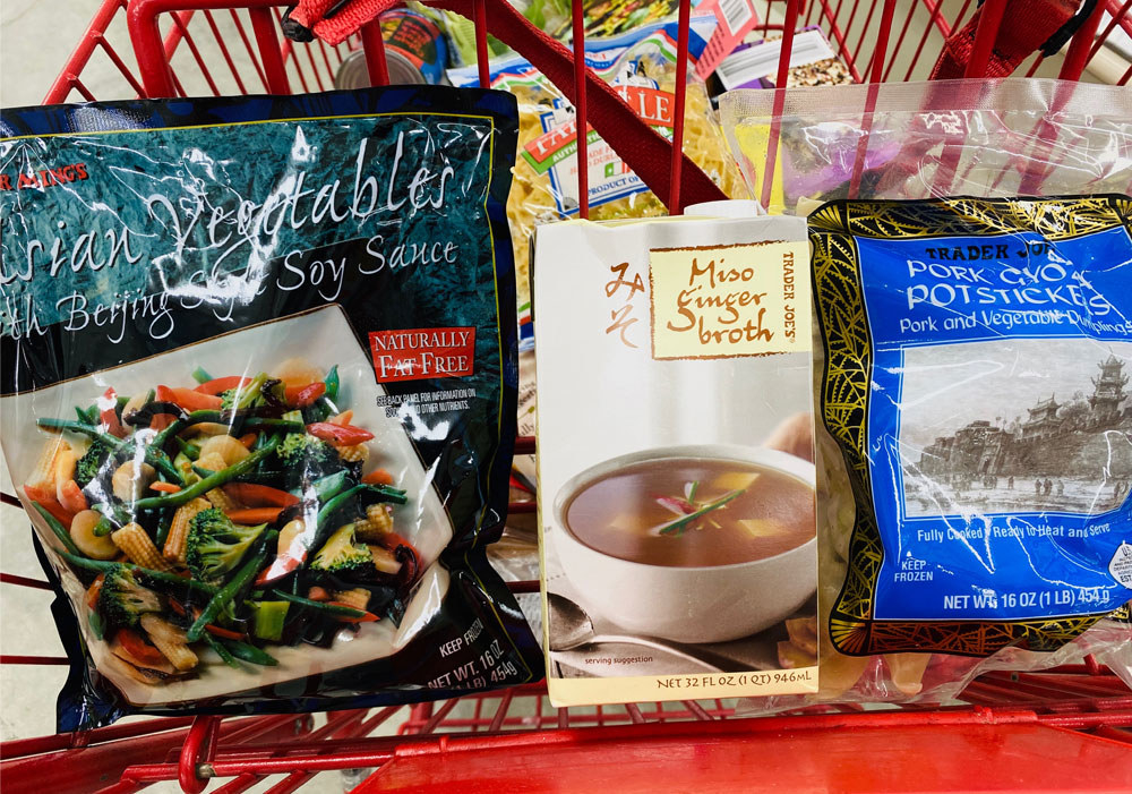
distance from camera to the grocery item in cart located at (674, 459):
335 millimetres
the grocery item in cart located at (674, 459) width estimate:
94 millimetres
the grocery item in cart located at (674, 459) maximum length:
167 millimetres
the yellow pasta bag located at (603, 163) width estimate:
116 millimetres
the yellow pasta bag located at (603, 163) depth:
504 millimetres
